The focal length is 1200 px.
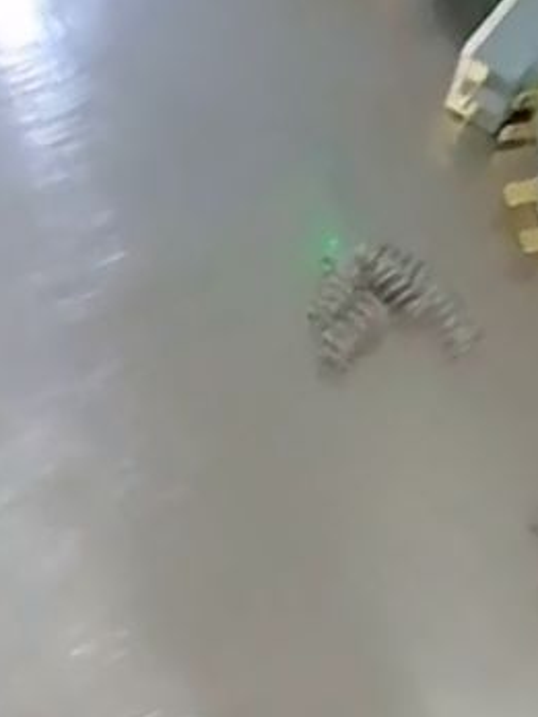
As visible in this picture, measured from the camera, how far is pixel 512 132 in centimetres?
34.7

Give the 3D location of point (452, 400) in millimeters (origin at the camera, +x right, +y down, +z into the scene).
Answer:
(48, 11, 318)

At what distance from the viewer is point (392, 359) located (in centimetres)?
31.5

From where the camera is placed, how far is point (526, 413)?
0.319 metres

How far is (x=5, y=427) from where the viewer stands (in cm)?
30.4

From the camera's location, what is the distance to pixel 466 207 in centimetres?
35.2

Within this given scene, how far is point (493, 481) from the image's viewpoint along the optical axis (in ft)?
1.010

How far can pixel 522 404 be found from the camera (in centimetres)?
32.0

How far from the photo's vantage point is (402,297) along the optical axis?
31.3 cm

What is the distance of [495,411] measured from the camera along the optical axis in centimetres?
31.8
